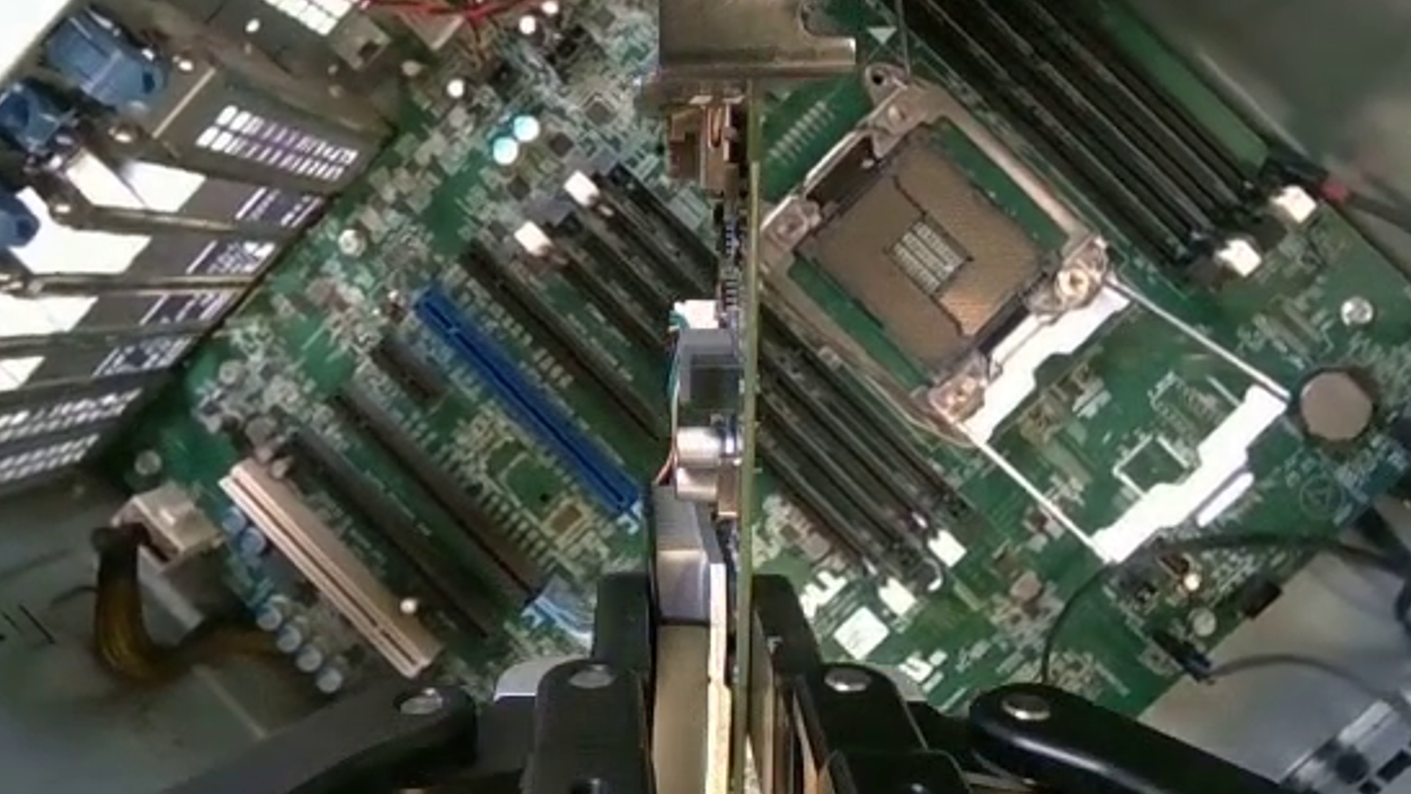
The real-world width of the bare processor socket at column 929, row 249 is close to 3.3 in.
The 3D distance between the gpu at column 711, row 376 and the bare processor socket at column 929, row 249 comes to 6.7 in.
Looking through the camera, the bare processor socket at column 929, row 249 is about 11.8 in away.
